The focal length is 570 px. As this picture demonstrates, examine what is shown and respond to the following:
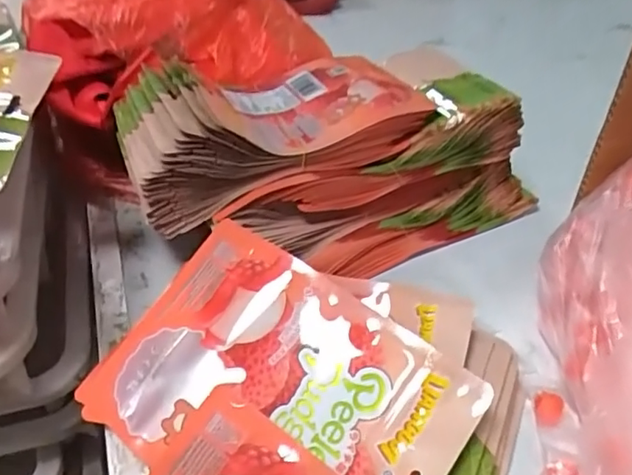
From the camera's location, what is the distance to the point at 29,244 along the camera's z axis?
0.453 meters

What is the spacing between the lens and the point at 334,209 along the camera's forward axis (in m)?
0.489

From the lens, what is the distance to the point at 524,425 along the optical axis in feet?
1.316

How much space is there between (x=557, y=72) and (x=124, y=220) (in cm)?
76.8

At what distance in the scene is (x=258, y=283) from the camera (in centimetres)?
38.3

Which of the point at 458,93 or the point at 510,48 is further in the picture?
the point at 510,48

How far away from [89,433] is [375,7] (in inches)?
26.98

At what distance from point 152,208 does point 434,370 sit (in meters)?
0.247

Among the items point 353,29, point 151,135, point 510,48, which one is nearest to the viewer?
point 151,135

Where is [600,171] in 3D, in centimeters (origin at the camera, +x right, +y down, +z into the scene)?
(23.2, -5.4, 46.3)

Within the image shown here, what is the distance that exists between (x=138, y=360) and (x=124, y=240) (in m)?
0.182

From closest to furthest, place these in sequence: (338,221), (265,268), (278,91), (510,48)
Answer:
(265,268), (338,221), (278,91), (510,48)

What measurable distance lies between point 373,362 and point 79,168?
0.378m

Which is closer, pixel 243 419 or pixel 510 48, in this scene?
pixel 243 419

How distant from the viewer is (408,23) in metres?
0.907

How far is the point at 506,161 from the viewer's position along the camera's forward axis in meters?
0.552

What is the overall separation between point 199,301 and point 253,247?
0.171 feet

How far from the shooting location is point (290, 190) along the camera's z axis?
472mm

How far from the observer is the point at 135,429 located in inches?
14.27

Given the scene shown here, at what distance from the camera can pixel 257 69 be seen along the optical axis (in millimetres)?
601

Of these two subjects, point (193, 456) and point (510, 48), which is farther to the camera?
point (510, 48)

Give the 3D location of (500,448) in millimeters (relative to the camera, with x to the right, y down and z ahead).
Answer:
(115, 132, 356)

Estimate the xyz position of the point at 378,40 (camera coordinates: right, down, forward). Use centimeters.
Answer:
(9.6, -30.4, 88.1)
